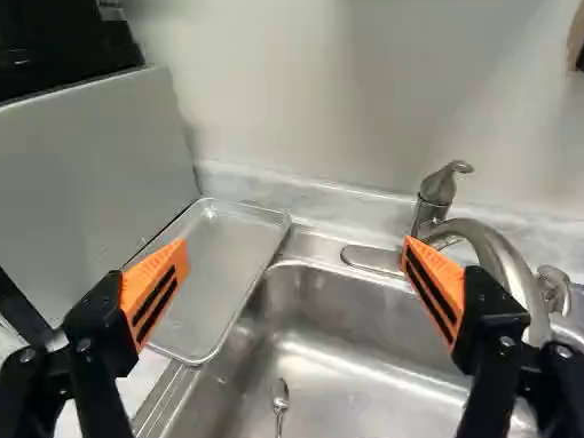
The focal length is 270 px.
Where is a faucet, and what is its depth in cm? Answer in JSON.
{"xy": [541, 296], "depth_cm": 22.1}
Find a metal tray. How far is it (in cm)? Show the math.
Location: (233, 239)
Edges: (150, 346), (233, 204)
Span in pixels = sqrt((233 - 150)^2 + (346 - 204)^2) = 164 px
Real span: about 29.6 cm
Distance = focal length * real span / span in pixels = 270 * 29.6 / 164 = 48.7 cm
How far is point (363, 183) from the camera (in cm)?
52.9
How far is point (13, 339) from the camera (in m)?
0.36
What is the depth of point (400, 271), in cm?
44.7
